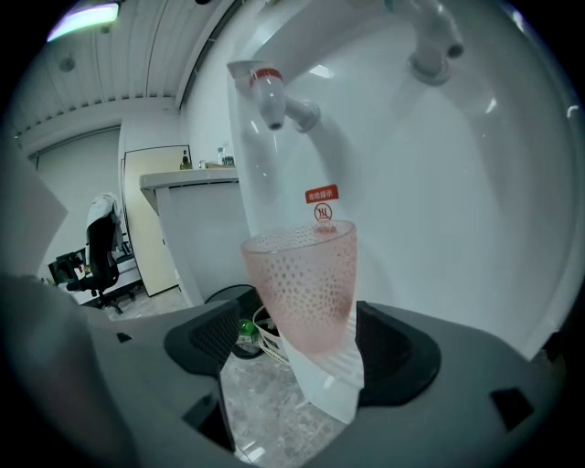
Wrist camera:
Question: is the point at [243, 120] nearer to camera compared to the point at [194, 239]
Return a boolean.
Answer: True

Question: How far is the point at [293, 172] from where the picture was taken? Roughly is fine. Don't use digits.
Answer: Thirteen centimetres

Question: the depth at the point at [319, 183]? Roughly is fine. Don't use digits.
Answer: Eleven centimetres

